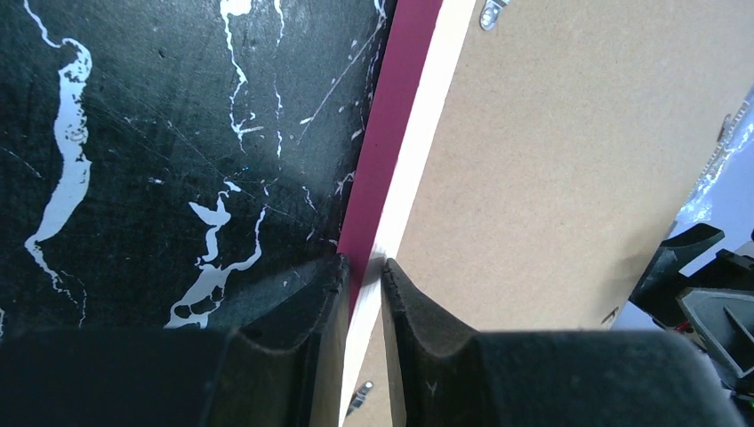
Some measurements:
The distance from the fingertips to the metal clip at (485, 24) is 9.6 cm.
